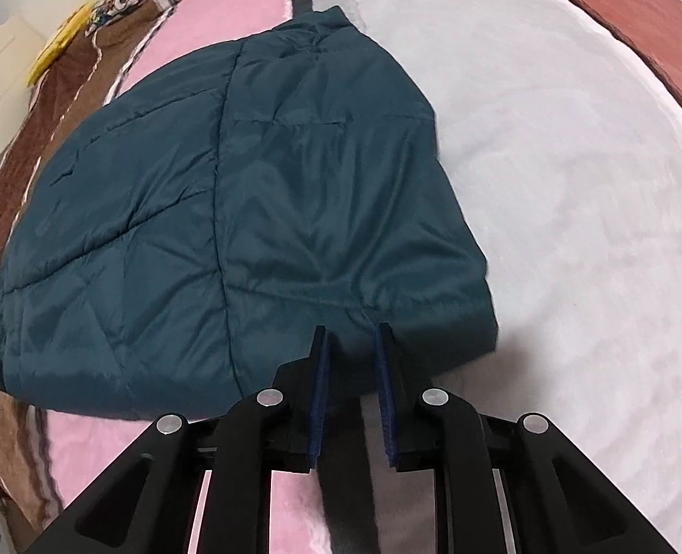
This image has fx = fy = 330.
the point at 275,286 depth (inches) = 5
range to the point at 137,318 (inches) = 6
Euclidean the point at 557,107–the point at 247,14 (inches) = 17
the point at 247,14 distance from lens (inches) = 14
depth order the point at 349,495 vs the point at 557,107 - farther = point at 557,107
